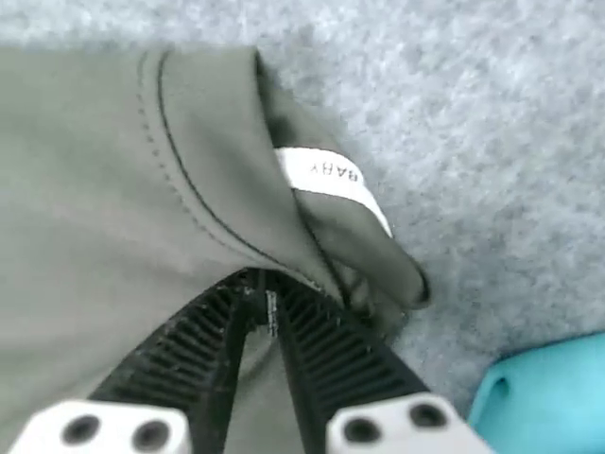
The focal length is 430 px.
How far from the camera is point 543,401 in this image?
105 millimetres

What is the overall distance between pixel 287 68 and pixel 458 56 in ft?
0.12

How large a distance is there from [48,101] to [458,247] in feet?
0.34

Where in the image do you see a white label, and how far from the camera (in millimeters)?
(331, 180), 101 millimeters

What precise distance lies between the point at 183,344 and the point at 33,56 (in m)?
0.07

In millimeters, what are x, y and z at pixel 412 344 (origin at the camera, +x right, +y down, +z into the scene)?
(33, 36, 125)

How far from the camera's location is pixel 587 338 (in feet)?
0.37

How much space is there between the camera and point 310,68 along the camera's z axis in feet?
0.31

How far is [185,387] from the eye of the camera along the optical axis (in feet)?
0.28

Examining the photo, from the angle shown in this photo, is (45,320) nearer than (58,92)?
No

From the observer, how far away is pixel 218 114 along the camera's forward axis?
0.10 meters

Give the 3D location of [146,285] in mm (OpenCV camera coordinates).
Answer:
(-40, 17, 116)

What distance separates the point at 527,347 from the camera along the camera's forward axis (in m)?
0.12

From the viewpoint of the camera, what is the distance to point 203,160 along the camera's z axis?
0.329 ft

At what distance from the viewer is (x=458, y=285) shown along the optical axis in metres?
0.12
